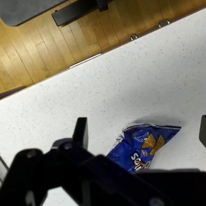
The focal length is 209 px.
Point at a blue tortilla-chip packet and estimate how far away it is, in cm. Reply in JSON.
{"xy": [141, 147], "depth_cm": 41.7}
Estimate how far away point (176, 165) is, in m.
0.502
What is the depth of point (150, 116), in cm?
46.5
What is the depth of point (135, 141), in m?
0.415
